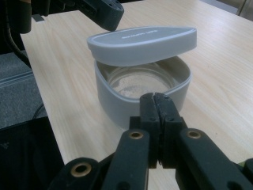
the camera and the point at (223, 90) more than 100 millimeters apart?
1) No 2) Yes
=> 2)
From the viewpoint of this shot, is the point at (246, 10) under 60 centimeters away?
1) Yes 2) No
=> 2)
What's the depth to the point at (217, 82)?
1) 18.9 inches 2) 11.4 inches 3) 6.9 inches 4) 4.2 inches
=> 2)
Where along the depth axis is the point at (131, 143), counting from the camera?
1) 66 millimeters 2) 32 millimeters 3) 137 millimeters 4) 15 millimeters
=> 1)
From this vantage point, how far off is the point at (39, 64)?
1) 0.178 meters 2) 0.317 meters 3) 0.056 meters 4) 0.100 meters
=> 2)
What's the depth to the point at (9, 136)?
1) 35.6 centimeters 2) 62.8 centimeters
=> 1)
